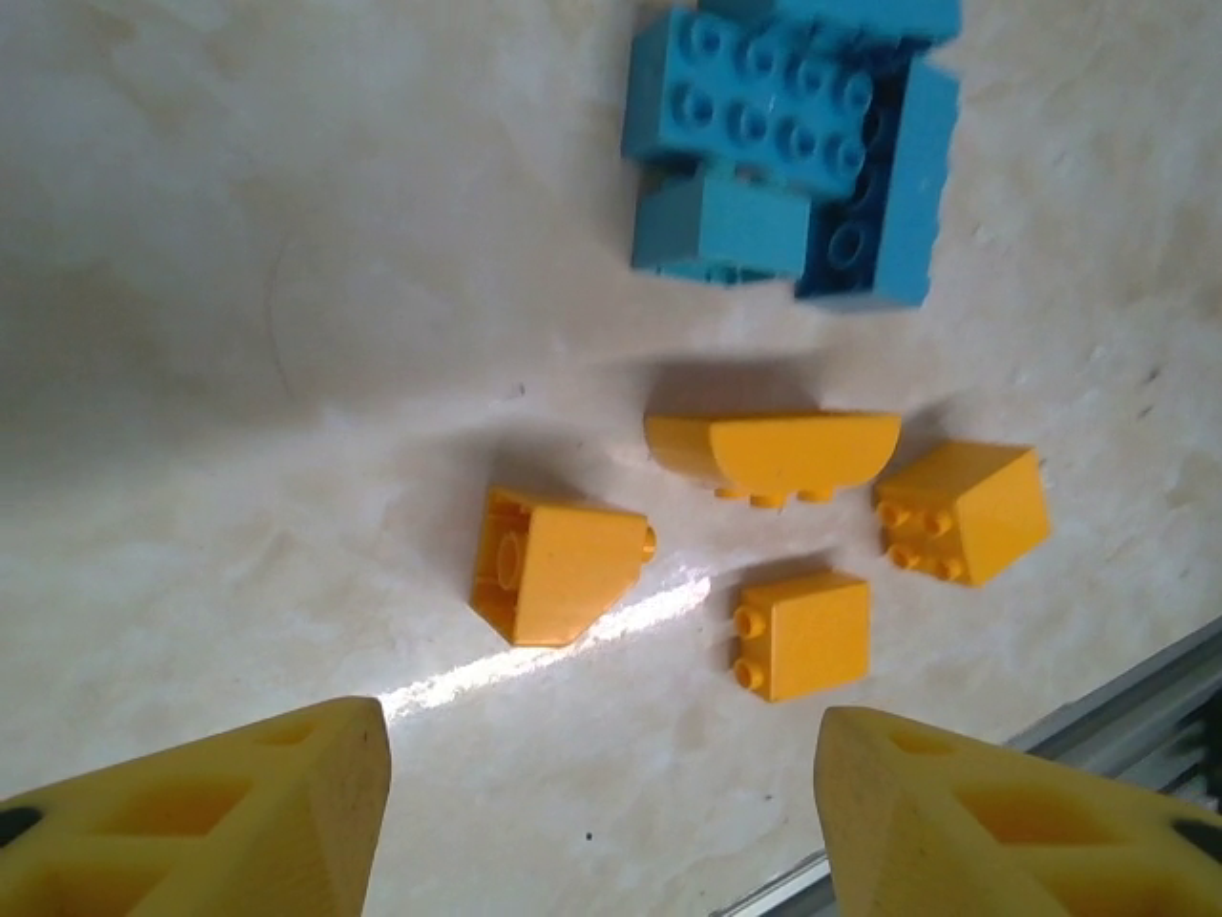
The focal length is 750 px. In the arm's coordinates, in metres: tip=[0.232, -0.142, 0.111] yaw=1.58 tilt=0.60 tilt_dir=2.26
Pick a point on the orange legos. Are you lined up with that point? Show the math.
Orange legos: pixel (554, 572)
Where the gripper would land if it went straight down: (409, 574)
Error right in the image ~ 0.024 m
Error up in the image ~ 0.005 m
Image right, in the arm's axes = (cos(yaw), sin(yaw)) = (cos(1.58), sin(1.58)) = (-0.009, 1.000)
Image up, in the arm's axes = (-sin(yaw), cos(yaw)) = (-1.000, -0.009)
Move = error right * image right + error up * image up = 0.024 * (-0.009, 1.000) + 0.005 * (-1.000, -0.009) = (-0.005, 0.024) m
Goal = tip + move = (0.232, -0.142) + (-0.005, 0.024) = (0.227, -0.118) m
Distance to move = sqrt((-0.005)**2 + 0.024**2) = 0.025 m
Lined up (within 0.02 m)? 0.025 >= 0.02, so no
